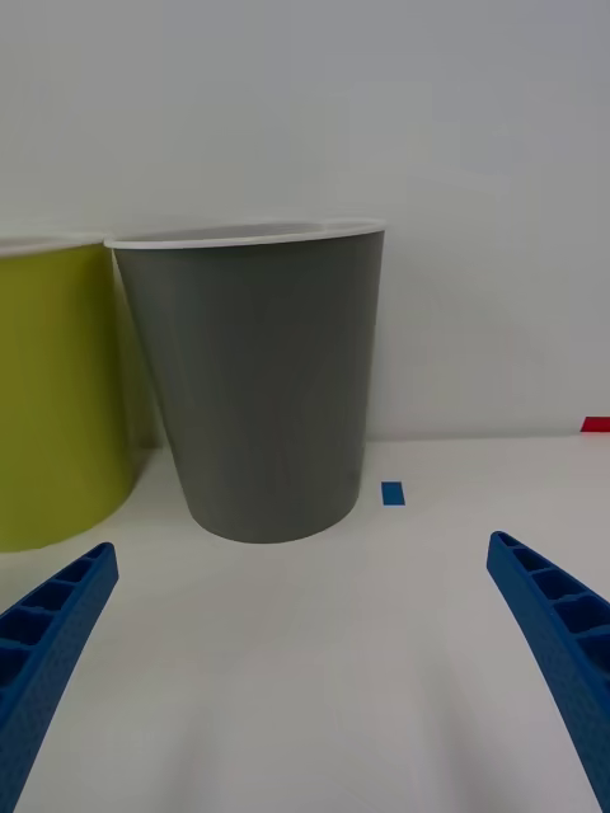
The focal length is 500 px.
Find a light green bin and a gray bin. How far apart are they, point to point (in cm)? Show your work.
Light green bin: pixel (57, 393), depth ≈ 36.3 cm
Gray bin: pixel (261, 388), depth ≈ 32.9 cm
Gap in the image plane ≈ 15.2 cm
Depth gap = 36.3 − 32.9 = 3.4 cm
Distance = √(gap in the image plane² + depth gap²) = √(15.2² + 3.4²) = 15.6 cm
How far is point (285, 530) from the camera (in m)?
0.387
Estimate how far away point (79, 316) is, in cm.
36.2
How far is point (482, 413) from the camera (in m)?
0.536
